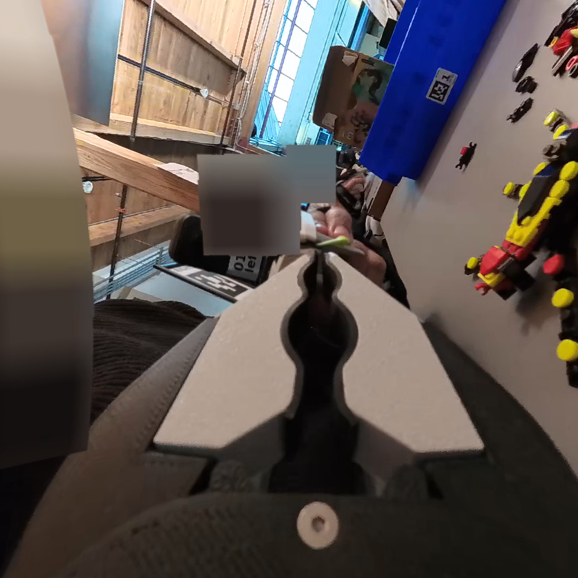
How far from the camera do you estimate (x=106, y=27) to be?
2.308 m

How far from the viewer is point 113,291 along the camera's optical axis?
14.188 ft

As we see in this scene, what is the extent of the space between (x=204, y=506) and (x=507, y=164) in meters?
0.290

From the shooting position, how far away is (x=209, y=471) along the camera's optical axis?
0.063 metres

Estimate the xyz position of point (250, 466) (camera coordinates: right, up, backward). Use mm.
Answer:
(-7, -35, -70)

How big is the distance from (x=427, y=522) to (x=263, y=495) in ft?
0.080

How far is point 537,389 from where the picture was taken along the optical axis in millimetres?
138

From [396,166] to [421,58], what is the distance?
0.148 meters

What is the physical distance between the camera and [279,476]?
250mm

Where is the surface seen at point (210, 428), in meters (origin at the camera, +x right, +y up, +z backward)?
(-0.015, -0.027, -0.069)

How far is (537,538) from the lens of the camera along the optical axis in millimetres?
49

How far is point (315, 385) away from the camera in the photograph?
34.9cm

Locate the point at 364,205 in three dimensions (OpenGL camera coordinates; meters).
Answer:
(0.248, 0.265, -1.081)

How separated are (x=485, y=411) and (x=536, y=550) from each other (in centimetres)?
2.4

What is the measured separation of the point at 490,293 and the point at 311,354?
211 millimetres

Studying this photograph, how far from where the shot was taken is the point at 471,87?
0.433 m

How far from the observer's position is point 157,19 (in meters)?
3.814
